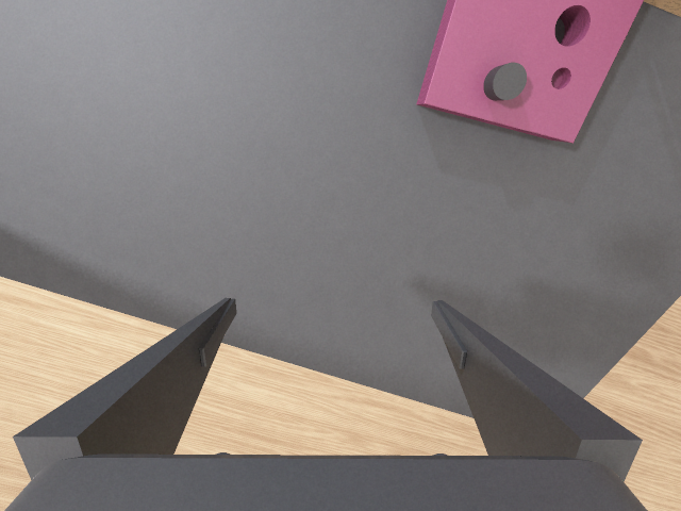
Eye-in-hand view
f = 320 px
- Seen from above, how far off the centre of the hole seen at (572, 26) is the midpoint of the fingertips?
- 0.19 metres
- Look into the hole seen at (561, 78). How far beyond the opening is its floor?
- 0.01 metres
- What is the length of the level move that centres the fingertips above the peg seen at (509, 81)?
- 0.14 metres
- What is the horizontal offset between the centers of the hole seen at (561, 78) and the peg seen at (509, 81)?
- 0.04 metres
